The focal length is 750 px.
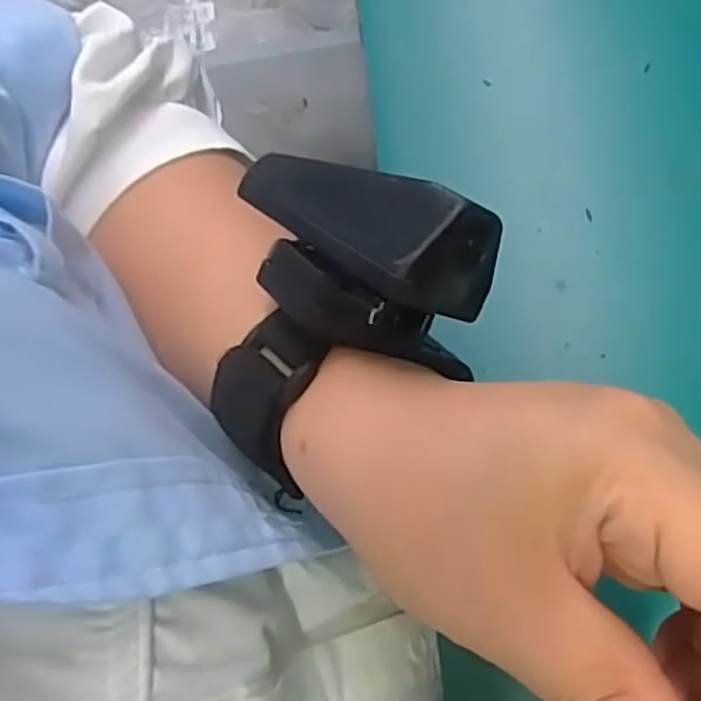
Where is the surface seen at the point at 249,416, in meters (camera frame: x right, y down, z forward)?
(-0.024, 0.018, 0.204)

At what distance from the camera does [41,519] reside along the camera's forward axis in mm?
160

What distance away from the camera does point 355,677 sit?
0.261m

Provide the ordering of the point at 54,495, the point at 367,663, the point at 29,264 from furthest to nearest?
the point at 367,663
the point at 29,264
the point at 54,495

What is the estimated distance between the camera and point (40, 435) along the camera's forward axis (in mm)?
165

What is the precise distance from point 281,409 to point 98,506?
4.7 cm

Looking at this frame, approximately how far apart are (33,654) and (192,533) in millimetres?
37

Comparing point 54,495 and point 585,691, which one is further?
point 54,495

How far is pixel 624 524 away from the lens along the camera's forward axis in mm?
130

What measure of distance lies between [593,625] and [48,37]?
25.2 centimetres

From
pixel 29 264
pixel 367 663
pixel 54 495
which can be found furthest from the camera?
pixel 367 663

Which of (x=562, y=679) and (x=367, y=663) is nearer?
(x=562, y=679)

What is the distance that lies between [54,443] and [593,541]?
0.357 ft

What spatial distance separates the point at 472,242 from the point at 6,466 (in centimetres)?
10.5

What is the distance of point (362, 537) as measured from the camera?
0.173 metres

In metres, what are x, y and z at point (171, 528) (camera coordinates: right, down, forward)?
(-0.037, 0.039, 0.174)

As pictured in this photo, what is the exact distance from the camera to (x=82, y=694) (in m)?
0.158

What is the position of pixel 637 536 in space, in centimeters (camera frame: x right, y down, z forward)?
(5.3, 3.4, 12.8)

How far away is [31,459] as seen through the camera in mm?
162

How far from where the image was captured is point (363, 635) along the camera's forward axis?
27.0 centimetres

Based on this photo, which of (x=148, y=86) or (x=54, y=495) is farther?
(x=148, y=86)

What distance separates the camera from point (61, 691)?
0.156 meters

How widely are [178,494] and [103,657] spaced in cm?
3.6
